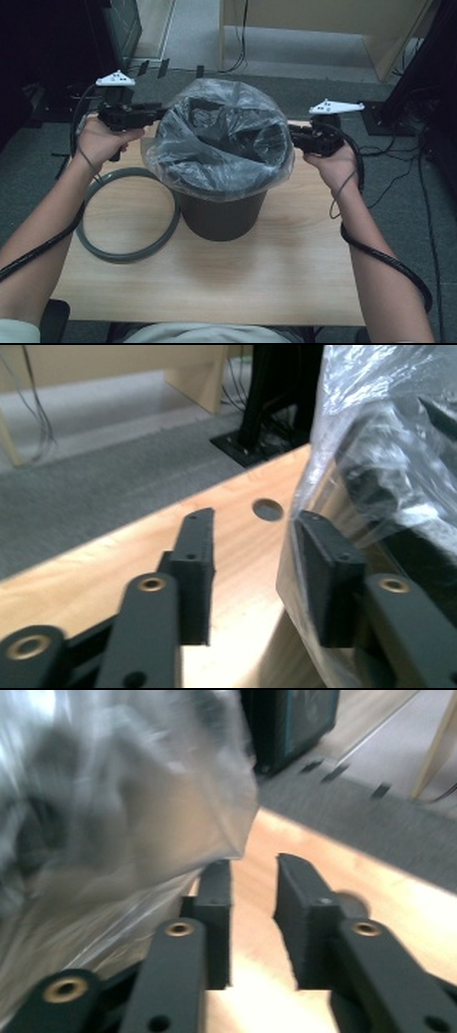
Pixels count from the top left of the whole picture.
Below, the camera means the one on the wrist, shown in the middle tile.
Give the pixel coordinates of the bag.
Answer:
(422,453)

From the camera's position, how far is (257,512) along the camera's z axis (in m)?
0.470

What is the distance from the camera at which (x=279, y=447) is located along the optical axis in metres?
1.782

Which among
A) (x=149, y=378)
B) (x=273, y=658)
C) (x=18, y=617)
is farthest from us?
(x=149, y=378)

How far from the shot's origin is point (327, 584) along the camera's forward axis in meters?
0.072

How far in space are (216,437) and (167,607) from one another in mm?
1780

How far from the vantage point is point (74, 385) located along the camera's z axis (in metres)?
1.981

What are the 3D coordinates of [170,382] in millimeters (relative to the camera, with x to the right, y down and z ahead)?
(-411, -949, 2182)

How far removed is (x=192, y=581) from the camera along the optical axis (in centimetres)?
7.6

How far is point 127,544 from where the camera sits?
0.390 metres

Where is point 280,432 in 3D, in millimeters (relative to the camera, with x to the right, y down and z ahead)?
(310, -498, 1846)

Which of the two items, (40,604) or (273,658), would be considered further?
(40,604)

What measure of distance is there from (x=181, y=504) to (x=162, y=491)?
0.996 meters

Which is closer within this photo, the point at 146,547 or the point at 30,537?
the point at 146,547

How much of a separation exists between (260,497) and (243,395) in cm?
192.6

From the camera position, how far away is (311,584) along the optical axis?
83 millimetres

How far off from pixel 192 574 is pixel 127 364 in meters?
1.615

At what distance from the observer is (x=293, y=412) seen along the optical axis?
69.91 inches
